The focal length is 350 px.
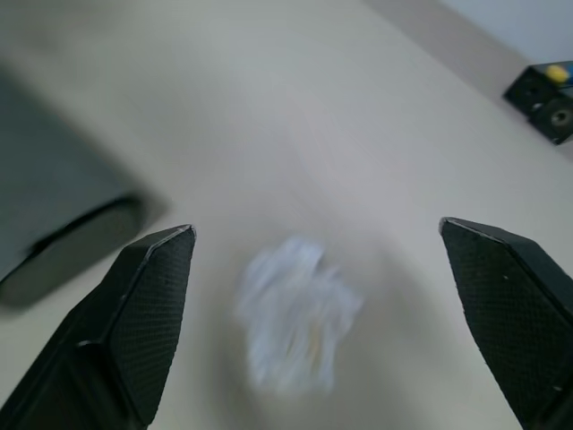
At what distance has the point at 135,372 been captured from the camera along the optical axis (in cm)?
6.3

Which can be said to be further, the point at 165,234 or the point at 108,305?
the point at 165,234

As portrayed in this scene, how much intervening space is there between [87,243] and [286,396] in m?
0.104

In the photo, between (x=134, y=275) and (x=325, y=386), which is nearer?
(x=134, y=275)

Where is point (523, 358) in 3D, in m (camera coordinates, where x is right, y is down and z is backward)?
(0.046, 0.028, -0.067)

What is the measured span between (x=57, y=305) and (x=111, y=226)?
4.2cm

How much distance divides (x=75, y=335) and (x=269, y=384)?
105 mm

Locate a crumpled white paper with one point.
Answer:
(295, 313)

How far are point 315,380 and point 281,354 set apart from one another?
0.69 inches

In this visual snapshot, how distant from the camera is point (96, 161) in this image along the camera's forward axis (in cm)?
16.1

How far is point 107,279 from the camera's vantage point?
66 mm

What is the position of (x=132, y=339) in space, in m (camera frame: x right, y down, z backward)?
(-0.027, 0.022, -0.063)

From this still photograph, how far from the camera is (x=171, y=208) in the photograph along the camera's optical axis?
0.185m

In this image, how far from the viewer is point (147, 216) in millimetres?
181

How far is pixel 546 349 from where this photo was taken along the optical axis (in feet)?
0.202

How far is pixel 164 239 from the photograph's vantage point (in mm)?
82

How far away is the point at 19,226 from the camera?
128 mm

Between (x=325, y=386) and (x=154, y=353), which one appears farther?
(x=325, y=386)
